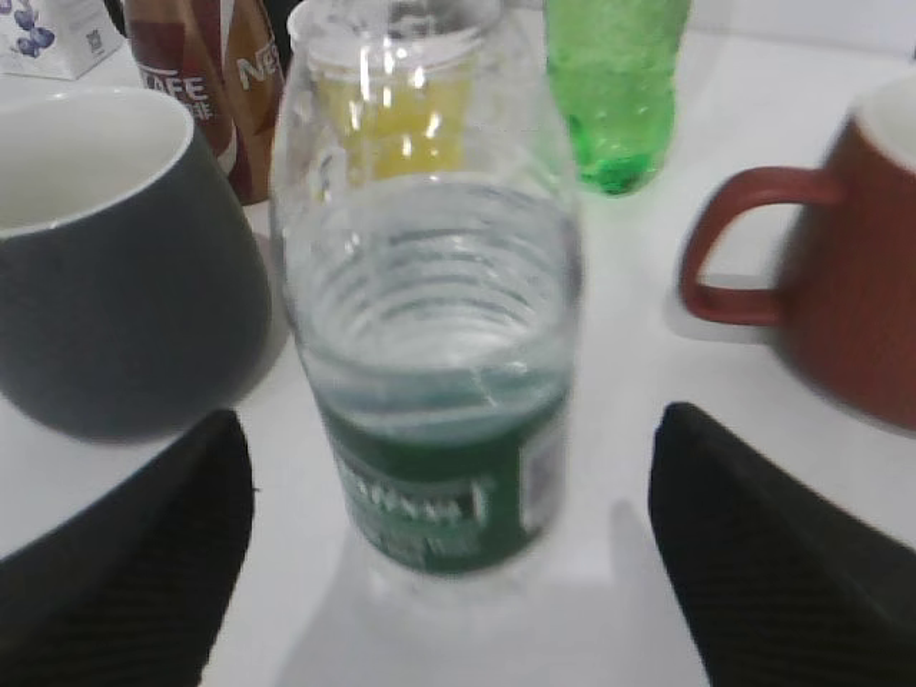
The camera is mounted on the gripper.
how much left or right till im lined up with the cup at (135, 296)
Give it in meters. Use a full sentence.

The TCP must translate sideways to align with the cup at (135, 296), by 0.078m left.

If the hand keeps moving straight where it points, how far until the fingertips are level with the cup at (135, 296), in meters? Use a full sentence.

Looking down the gripper's axis, the fingertips are behind the cup at (135, 296) by 0.063m.

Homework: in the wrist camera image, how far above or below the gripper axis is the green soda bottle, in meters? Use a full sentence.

In the tool frame, the green soda bottle's up/down displacement from the approach line is 0.056m up.

